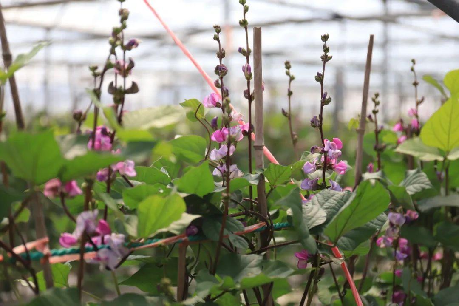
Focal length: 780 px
Operator: Not the length, the width: how wide is the teal twisted twine at (129, 245) in cm? Tell me briefly.
Robot: About 0.7 cm.
Operator: Looking at this photo, what's the depth of the green leaf at (298, 219) in cm? Tell me briefly.
Robot: It's roughly 118.0 cm from the lens.
Operator: the flower cluster at (97, 239) broader than 2.7 cm
(Y/N)
Robot: Y
Operator: Tell me how wide the bamboo stake at (363, 115) is. Report lengths in cm. Tell me briefly.
Robot: Just about 1.1 cm.
Operator: Which sits closer to the camera, the large green leaf at (359, 209) or the bamboo stake at (363, 115), in this frame? Tell me briefly.
Robot: The large green leaf, by the look of it.
